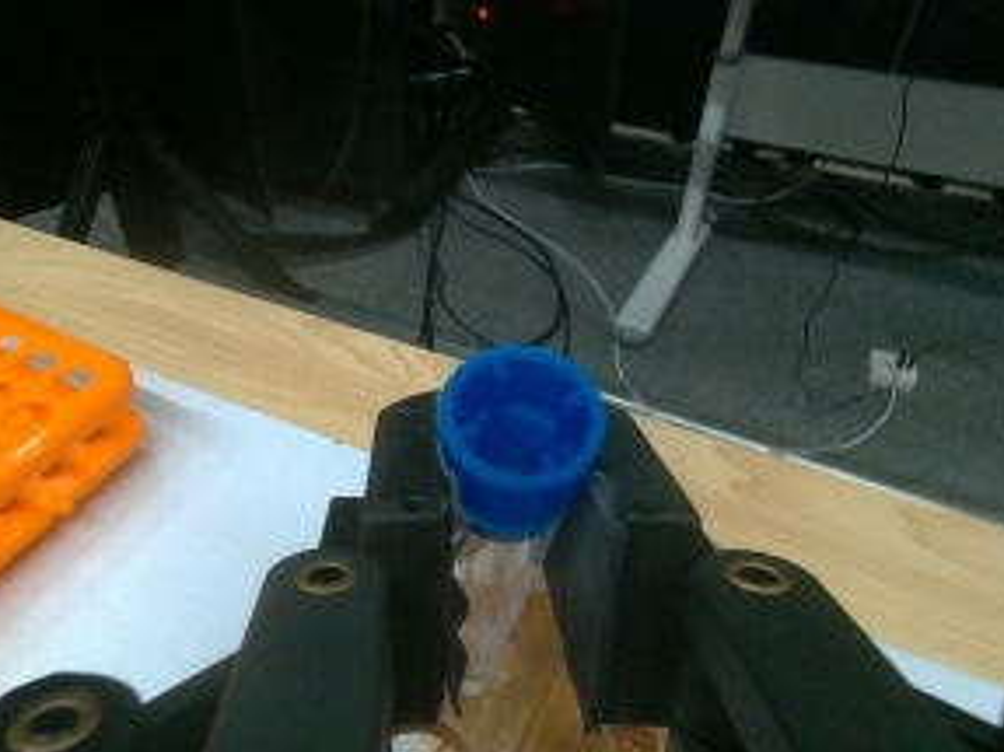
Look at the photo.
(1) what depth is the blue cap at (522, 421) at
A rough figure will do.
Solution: 93mm
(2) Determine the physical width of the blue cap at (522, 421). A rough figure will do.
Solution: 18mm
